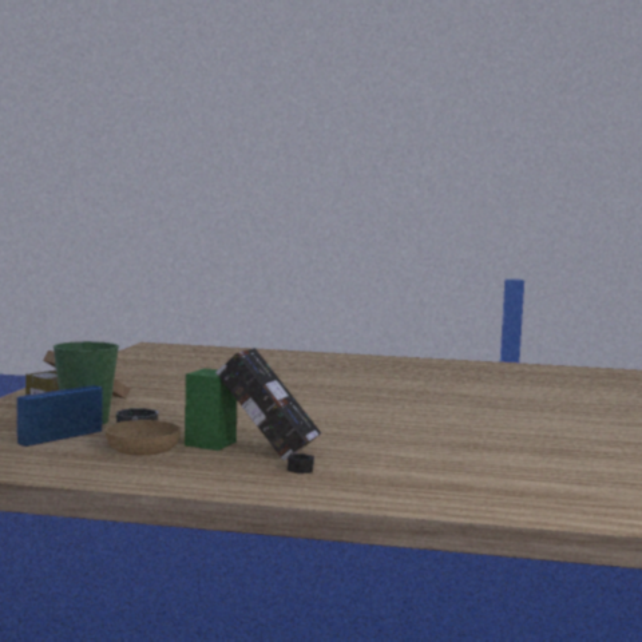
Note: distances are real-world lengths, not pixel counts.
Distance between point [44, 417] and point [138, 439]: 11.9 cm
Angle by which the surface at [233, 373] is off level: 90°
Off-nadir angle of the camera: 83°
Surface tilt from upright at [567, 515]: 90°
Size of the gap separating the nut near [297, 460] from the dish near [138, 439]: 12.8 cm
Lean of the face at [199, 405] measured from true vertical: 0°
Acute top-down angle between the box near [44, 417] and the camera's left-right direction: 50°
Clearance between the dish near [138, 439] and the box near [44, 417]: 4.5 cm
